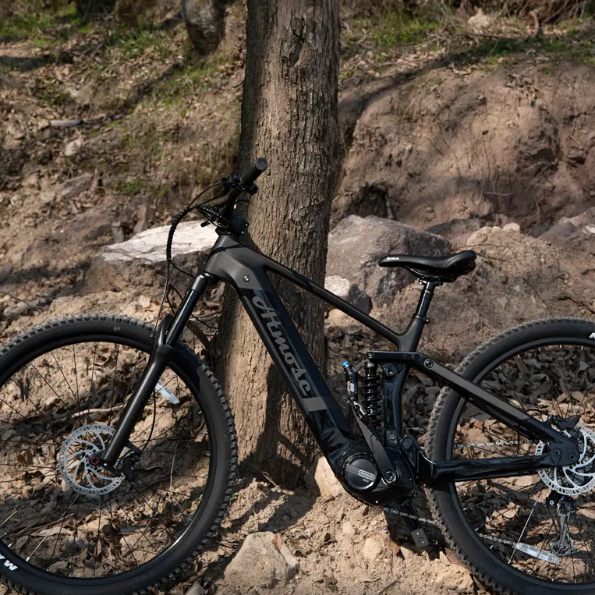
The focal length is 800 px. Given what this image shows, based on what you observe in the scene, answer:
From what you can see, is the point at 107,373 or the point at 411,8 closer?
the point at 107,373

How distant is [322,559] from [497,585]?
2.44 ft

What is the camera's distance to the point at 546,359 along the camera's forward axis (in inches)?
170

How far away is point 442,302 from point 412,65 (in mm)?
3558

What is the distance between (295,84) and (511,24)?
556cm

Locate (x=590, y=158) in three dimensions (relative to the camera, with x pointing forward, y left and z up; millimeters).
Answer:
(6866, -2535, 1199)

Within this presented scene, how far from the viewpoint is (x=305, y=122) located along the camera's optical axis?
3.44 m

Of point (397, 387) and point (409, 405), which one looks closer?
point (397, 387)

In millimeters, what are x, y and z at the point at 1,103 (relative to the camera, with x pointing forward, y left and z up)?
(8223, 2971, 1950)

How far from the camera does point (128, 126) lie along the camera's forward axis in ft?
25.9

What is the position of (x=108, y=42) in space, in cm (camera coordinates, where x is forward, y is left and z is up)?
(936, 216, 292)

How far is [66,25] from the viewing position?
32.5 ft

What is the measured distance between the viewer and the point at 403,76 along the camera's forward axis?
24.6ft

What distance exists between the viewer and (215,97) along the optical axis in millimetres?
7845

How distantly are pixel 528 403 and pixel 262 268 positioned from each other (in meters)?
1.77

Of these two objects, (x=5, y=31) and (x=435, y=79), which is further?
(x=5, y=31)

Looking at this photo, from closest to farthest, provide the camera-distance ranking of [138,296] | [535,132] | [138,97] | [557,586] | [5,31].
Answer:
[557,586] → [138,296] → [535,132] → [138,97] → [5,31]

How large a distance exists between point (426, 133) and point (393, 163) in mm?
409

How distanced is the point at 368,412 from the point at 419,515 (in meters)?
0.74

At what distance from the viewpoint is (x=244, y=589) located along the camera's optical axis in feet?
10.5

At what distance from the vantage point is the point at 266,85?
3457 mm

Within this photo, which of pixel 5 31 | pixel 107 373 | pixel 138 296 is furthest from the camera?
pixel 5 31

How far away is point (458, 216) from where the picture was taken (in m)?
6.70
